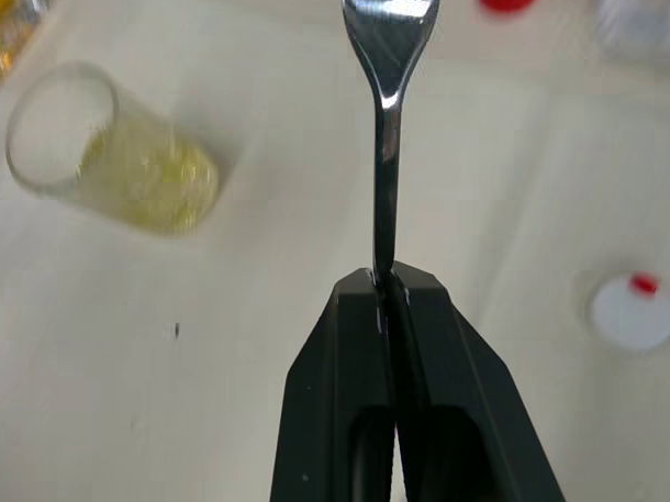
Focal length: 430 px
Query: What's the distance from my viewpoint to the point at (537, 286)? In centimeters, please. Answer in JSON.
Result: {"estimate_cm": 23.4}
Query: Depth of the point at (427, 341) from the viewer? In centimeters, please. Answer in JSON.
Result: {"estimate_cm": 6.7}
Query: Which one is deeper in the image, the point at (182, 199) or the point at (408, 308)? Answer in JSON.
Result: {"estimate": "point at (182, 199)"}
